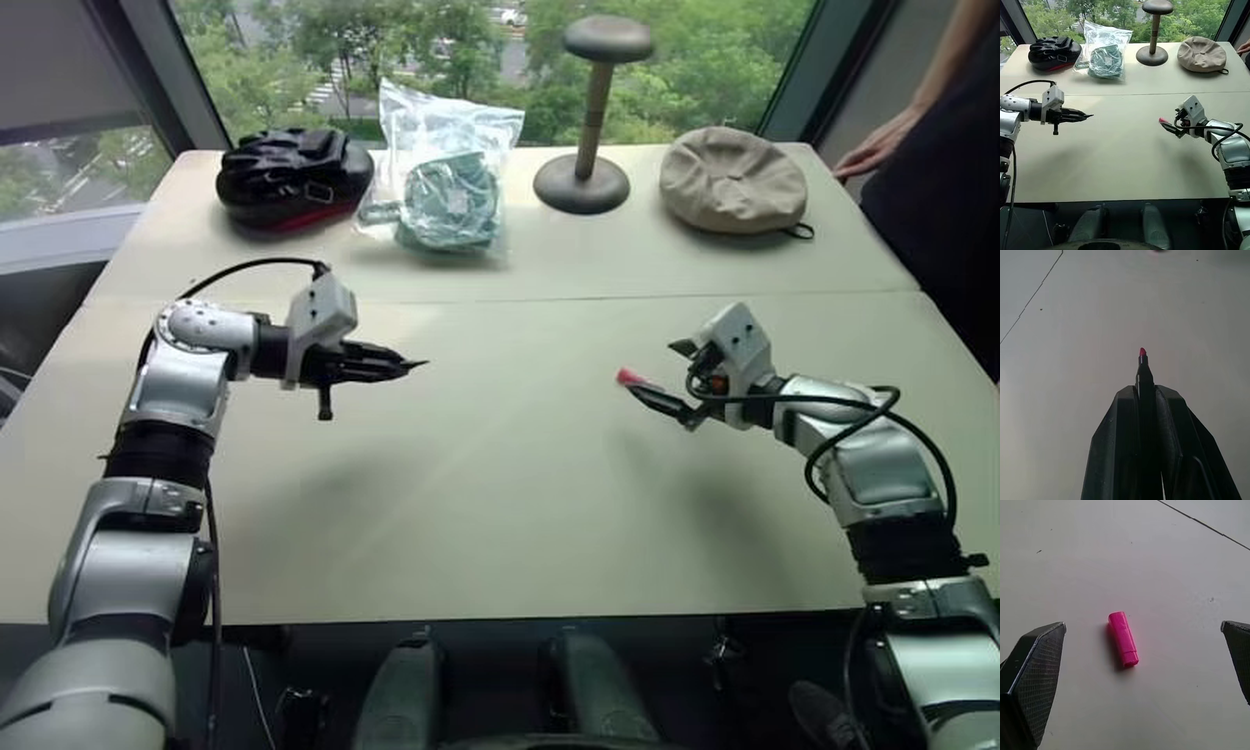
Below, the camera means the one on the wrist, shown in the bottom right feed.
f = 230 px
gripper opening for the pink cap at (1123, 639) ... 10 millimeters
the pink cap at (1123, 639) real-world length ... 36 millimeters
